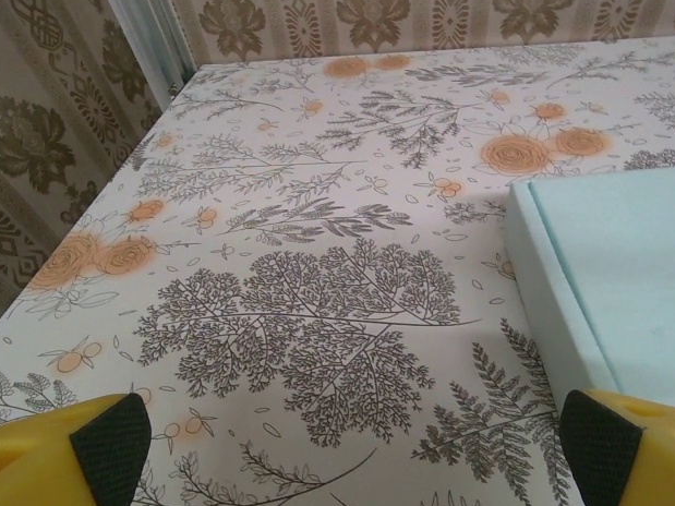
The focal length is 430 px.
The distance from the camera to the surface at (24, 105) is 312 mm.
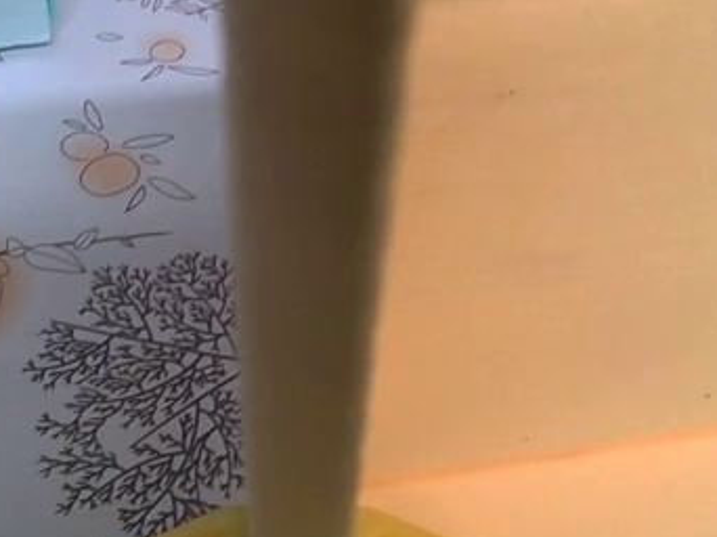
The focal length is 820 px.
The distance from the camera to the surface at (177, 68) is 190 mm.
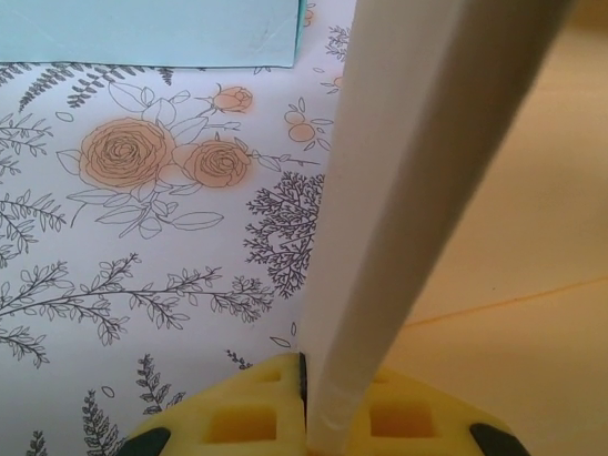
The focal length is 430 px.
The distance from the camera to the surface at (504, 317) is 128 mm.
